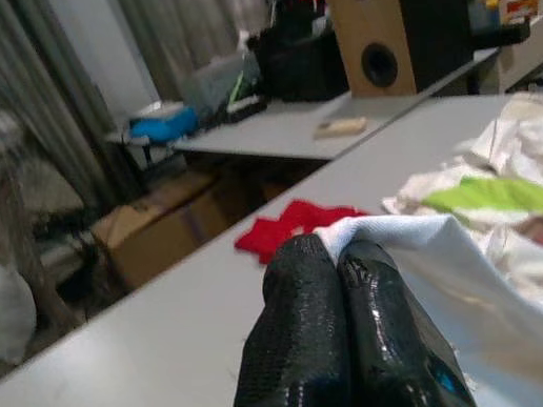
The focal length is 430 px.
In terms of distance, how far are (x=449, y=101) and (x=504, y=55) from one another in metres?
0.394

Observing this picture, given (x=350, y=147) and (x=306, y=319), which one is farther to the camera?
(x=350, y=147)

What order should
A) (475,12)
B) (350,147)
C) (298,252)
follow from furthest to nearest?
(475,12), (350,147), (298,252)

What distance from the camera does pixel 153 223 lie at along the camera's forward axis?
1.262 meters

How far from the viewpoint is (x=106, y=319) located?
0.596 m

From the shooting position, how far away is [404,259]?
0.326 ft

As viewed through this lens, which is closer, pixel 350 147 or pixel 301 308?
pixel 301 308

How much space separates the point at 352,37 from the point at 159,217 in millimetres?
738

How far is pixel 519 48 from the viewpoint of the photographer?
1172 millimetres

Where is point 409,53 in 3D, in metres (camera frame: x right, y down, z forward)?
(0.315, -0.342, 0.970)

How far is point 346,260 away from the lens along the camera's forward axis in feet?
0.263

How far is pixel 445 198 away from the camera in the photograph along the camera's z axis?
504 mm

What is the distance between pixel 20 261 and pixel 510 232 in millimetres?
1144

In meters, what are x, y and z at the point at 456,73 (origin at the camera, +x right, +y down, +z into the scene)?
(0.462, -0.327, 1.057)

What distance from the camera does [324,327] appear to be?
0.204 ft

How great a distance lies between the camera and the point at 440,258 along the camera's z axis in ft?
0.317

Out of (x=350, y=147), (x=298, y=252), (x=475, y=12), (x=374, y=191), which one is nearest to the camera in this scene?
(x=298, y=252)

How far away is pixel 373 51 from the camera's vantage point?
1054mm

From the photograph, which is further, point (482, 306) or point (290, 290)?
point (482, 306)

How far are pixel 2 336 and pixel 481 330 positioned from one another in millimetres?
1203

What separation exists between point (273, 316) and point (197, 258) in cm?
61.1

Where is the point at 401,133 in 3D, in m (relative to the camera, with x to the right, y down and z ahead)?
(0.256, -0.138, 0.839)

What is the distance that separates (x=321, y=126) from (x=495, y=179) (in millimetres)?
520
